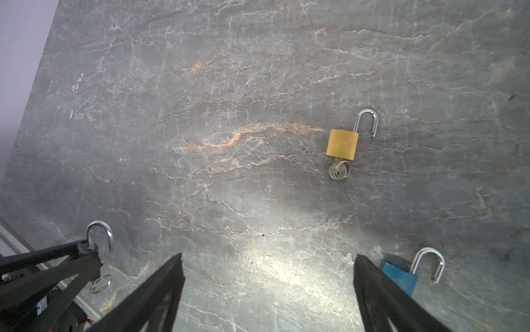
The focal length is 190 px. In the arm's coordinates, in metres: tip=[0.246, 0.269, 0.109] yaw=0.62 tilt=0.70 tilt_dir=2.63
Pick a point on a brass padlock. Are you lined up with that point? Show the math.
Brass padlock: pixel (342, 144)
Where the gripper would land if lowered straight down: (298, 228)
Error right in the picture ≈ 0.045 m
Error up in the picture ≈ 0.073 m
Picture right, in the arm's axes = (cos(yaw), sin(yaw)) = (cos(0.62), sin(0.62)) = (0.814, 0.581)
Picture up, in the arm's axes = (-sin(yaw), cos(yaw)) = (-0.581, 0.814)
Move = error right · picture right + error up · picture up = 0.045 · (0.814, 0.581) + 0.073 · (-0.581, 0.814) = (-0.006, 0.086) m
Target = tip + move = (0.246, 0.269) + (-0.006, 0.086) = (0.240, 0.355) m
Length of the move = √((-0.006)² + 0.086²) = 0.086 m
Lined up (within 0.02 m)? 0.086 ≥ 0.02, so no
